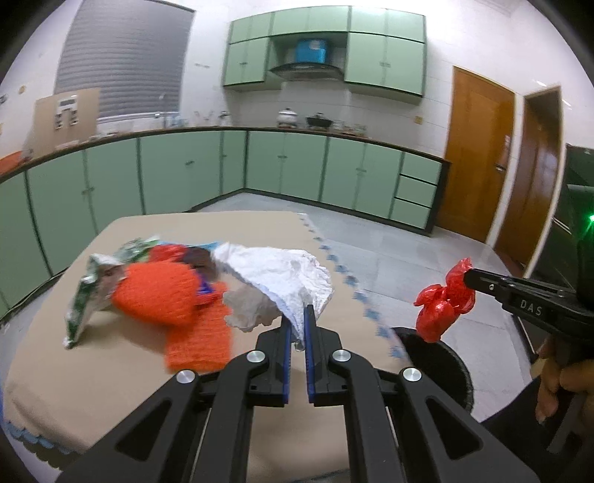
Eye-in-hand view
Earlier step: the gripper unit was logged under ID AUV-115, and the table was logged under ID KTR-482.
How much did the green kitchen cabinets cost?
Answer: The photo can't show what the cabinets cost, so I can't tell.
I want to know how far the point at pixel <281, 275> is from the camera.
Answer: About 12.9 centimeters.
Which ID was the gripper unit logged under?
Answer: AUV-115
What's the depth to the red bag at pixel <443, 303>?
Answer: About 18.3 centimeters.
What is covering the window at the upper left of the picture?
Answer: Grey window blinds
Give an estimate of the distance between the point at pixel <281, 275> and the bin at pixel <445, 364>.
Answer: About 60.1 centimeters.
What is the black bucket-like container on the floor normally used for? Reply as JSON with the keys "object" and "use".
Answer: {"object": "black bin", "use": "holding trash"}
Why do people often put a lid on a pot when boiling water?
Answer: A lid keeps the heat in, so the water boils faster.
